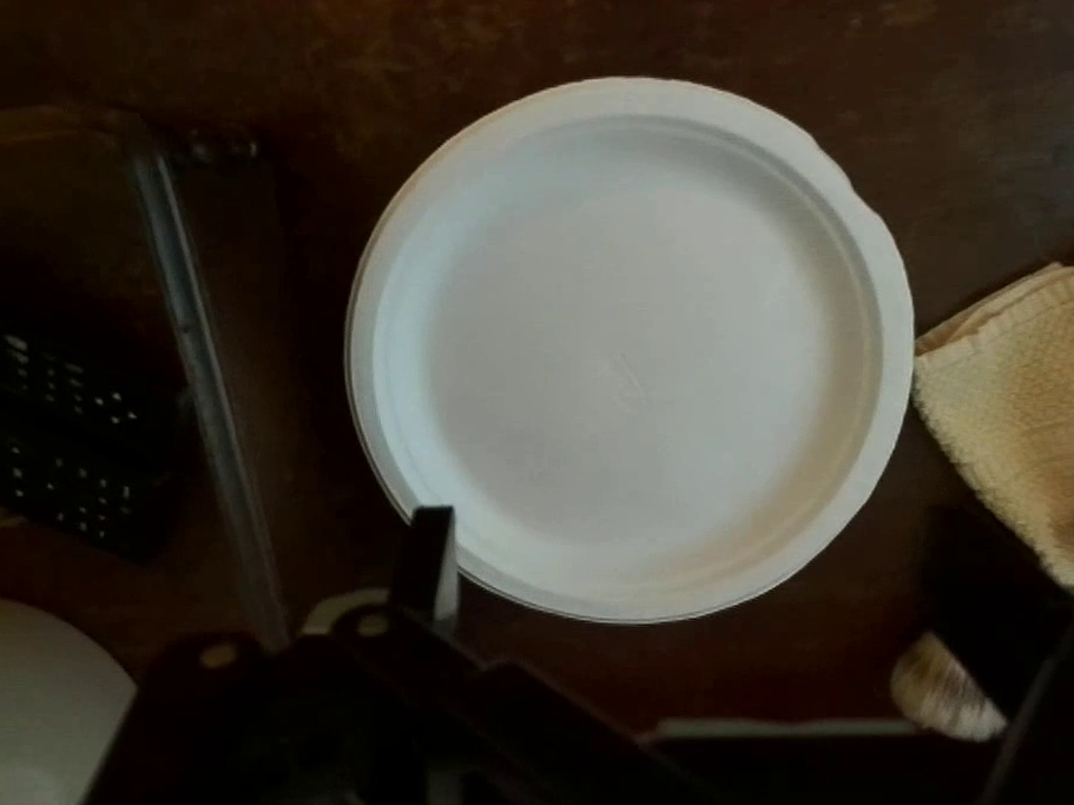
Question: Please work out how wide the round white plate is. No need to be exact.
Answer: Roughly 25 cm

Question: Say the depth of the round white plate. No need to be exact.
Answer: Roughly 40 cm

